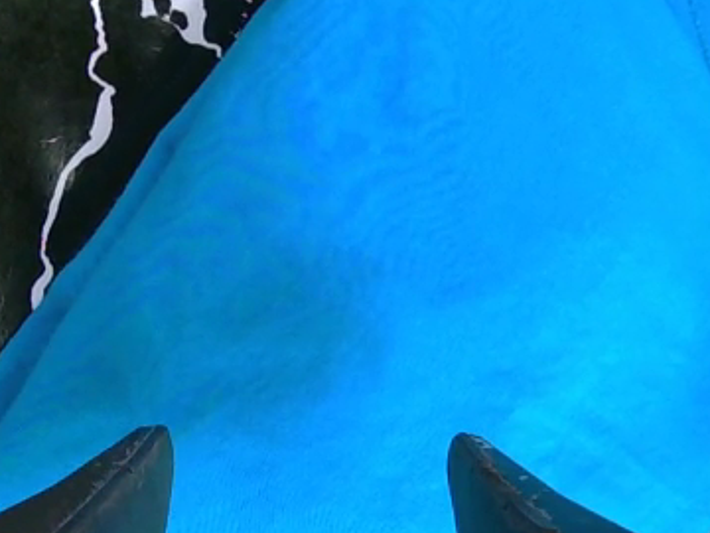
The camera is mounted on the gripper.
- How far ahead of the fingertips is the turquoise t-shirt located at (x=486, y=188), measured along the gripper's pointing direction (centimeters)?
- ~6 centimeters
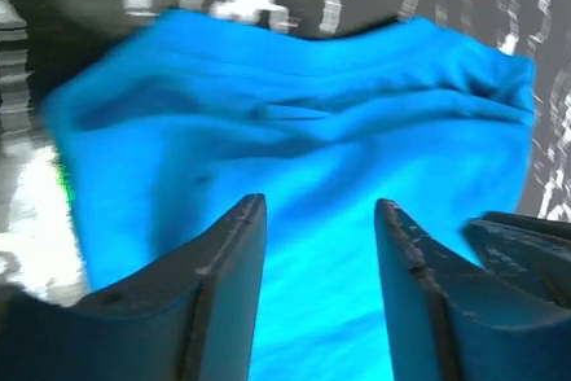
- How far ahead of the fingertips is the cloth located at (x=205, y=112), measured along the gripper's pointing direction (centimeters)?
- ~5 centimeters
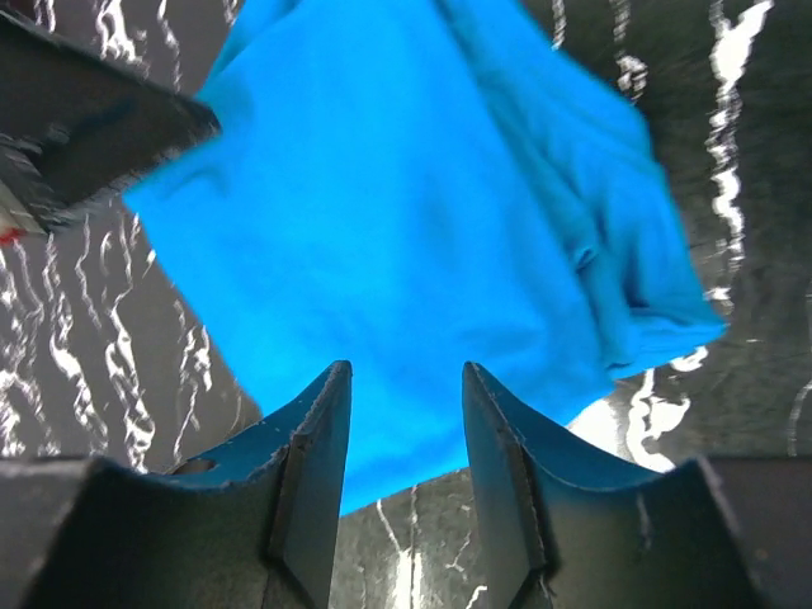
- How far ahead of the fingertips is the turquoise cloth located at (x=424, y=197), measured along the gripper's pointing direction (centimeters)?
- ~9 centimeters
